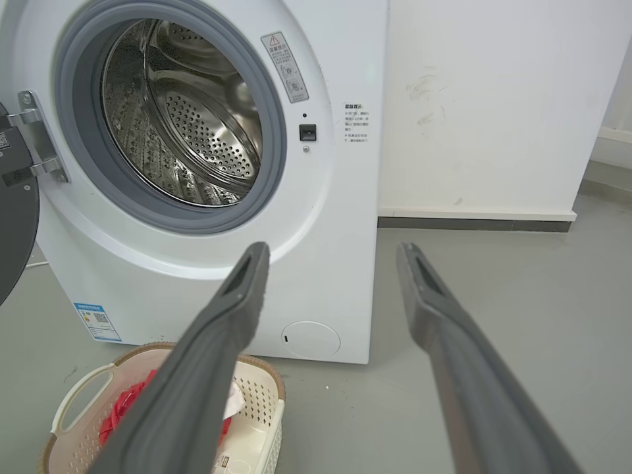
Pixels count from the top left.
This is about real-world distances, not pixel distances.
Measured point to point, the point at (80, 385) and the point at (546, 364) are 83.4 centimeters apart.
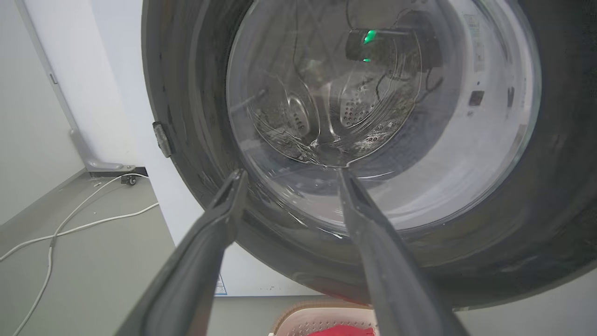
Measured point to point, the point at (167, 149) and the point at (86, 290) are 59.3 centimeters apart.
